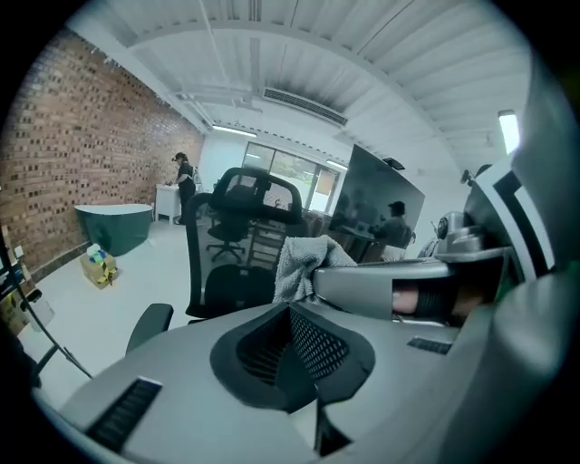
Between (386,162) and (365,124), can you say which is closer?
(386,162)

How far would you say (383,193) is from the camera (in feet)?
3.212

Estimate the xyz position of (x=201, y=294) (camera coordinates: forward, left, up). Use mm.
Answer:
(468, 359, -264)

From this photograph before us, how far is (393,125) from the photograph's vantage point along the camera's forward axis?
1.483m

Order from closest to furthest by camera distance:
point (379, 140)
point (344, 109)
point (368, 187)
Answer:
1. point (368, 187)
2. point (344, 109)
3. point (379, 140)

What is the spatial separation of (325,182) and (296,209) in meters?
3.901

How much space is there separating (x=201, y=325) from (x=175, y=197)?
10.597ft

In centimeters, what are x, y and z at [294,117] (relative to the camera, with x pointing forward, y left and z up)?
(190.4, -6.5, 189.0)

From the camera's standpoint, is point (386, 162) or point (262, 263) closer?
point (262, 263)

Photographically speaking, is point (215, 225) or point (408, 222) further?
point (408, 222)

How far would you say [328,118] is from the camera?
165.3 cm

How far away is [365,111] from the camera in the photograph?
4.895ft

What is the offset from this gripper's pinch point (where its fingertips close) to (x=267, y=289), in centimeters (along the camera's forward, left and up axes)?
(45.8, 10.6, -20.8)

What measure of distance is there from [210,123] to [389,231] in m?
4.272

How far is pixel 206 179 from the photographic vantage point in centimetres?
335.8

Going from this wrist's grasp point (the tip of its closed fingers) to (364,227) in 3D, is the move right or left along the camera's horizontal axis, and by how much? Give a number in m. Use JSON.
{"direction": "right", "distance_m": 0.594}

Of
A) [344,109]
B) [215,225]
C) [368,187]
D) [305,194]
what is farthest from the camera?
[305,194]

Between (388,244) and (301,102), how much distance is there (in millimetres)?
2140

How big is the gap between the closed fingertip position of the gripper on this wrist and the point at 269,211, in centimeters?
41.9

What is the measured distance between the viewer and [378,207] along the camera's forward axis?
1.001 metres

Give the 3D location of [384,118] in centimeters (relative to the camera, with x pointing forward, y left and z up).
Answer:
(143.3, -139.3, 165.4)

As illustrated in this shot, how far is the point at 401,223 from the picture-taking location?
1.117 m

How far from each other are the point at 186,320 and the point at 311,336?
1.265 metres

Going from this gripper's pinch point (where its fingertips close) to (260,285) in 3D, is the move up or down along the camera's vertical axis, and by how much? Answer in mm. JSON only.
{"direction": "down", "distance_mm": 183}

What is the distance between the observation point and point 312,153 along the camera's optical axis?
3.512m

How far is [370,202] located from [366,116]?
68.81 inches

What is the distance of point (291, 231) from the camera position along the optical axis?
21.96 inches
